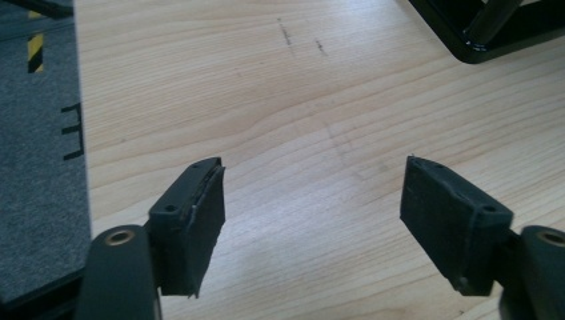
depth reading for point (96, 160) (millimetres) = 175
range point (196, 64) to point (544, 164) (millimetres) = 232
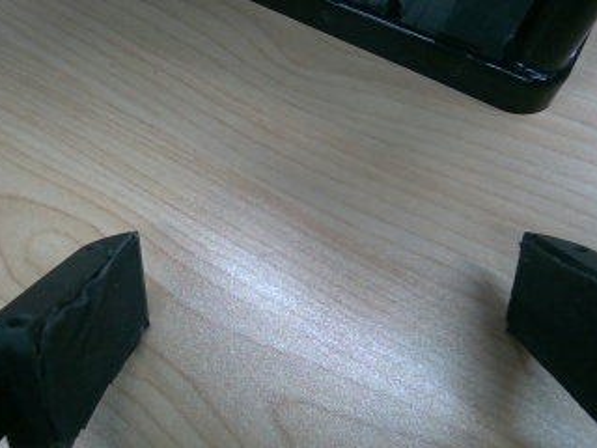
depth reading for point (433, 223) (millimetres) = 111
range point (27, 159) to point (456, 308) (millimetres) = 128
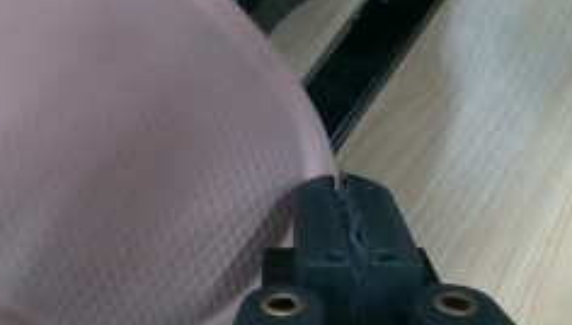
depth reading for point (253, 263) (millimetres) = 117
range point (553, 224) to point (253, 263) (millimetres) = 155
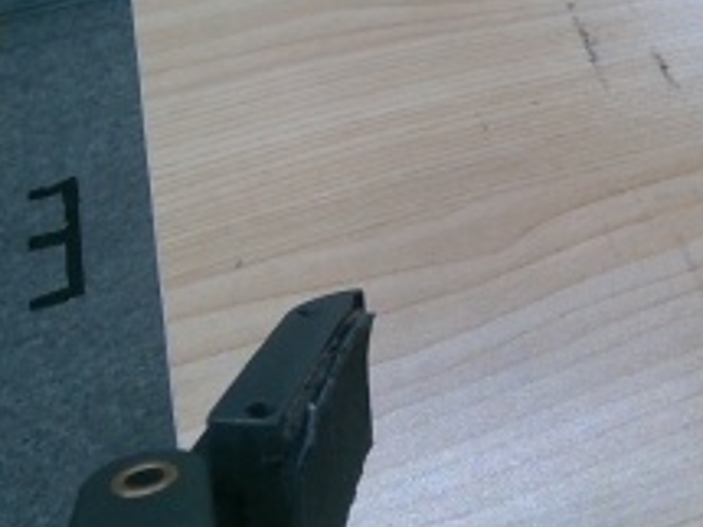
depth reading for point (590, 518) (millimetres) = 160
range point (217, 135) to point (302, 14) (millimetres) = 58
